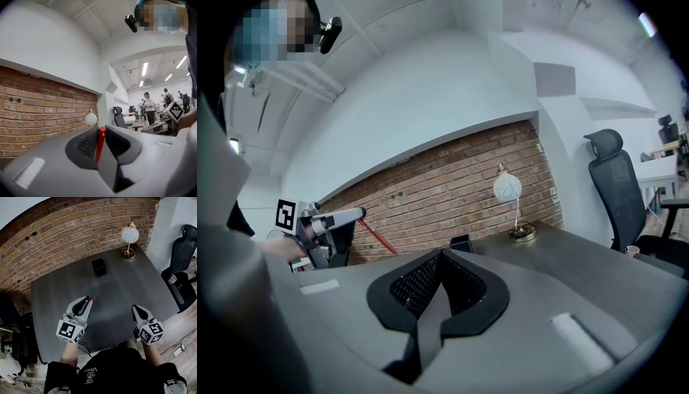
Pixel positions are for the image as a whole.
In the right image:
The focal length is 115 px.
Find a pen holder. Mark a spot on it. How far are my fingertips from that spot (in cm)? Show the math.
Where the fingertips would meet: at (437, 247), depth: about 10.7 cm
Pen holder: at (461, 243), depth: about 45.9 cm
Forward = object depth - fingertip depth = 45.9 - 10.7 = 35.2 cm
Right of the fingertips: about 7.7 cm
Down from the fingertips: about 16.0 cm
Total distance = sqrt(forward^2 + right^2 + down^2) = sqrt(35.2^2 + 7.7^2 + 16.0^2) = 39.4 cm
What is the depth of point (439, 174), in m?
0.772
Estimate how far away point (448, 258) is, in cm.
9.3
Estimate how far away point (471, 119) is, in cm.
59.9
